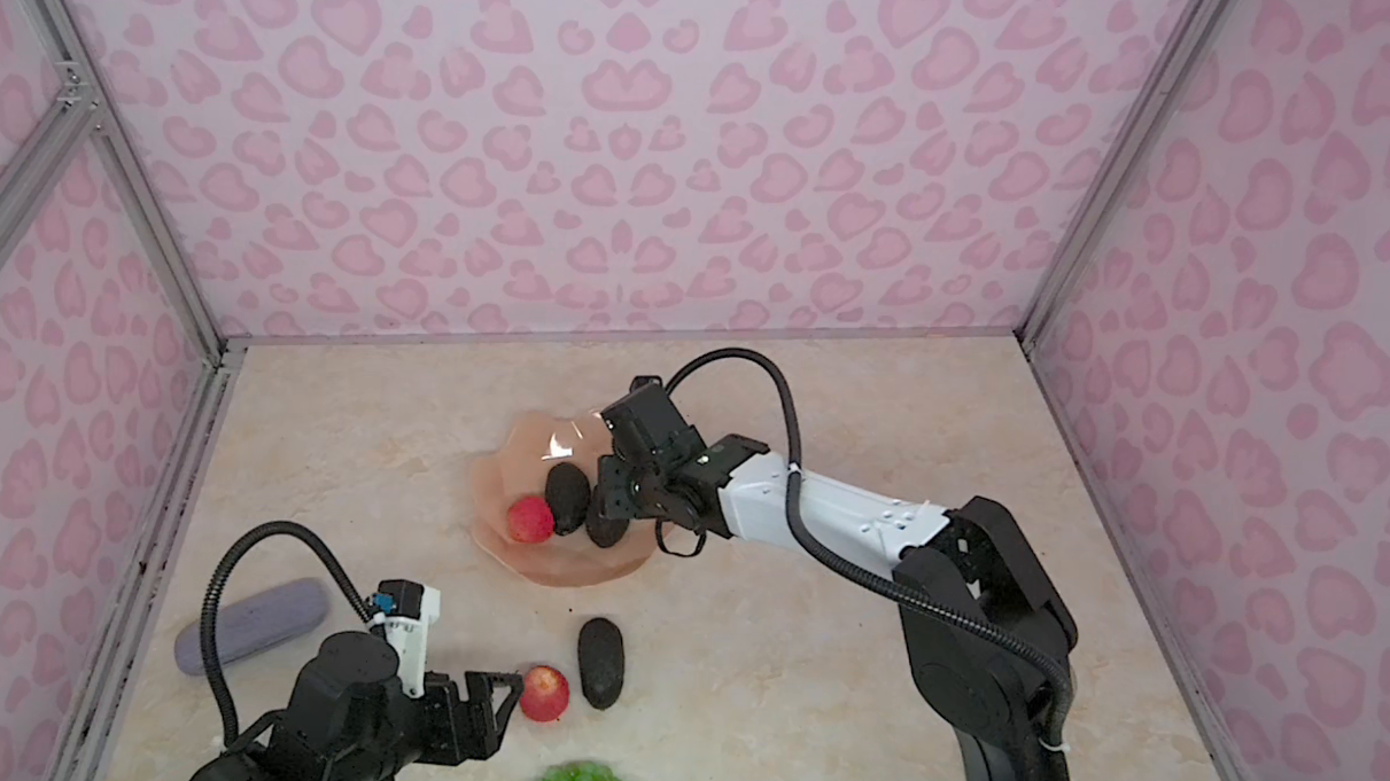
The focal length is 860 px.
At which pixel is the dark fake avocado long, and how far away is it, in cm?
(568, 491), 102.5 cm
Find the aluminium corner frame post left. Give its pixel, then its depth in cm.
(176, 249), 113.2 cm
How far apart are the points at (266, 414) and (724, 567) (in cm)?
64.0
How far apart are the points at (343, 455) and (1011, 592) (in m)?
0.805
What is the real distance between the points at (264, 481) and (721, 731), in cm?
62.9
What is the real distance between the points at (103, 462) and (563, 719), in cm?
62.1
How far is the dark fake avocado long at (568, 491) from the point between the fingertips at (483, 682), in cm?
29.7
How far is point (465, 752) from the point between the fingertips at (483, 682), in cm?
10.7
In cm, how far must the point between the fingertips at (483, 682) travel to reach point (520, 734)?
13.0
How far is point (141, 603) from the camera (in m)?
0.998
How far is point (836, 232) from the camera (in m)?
1.137
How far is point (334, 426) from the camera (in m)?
1.144
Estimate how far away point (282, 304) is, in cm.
122.1
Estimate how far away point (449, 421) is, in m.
1.141
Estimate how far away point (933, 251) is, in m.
1.163
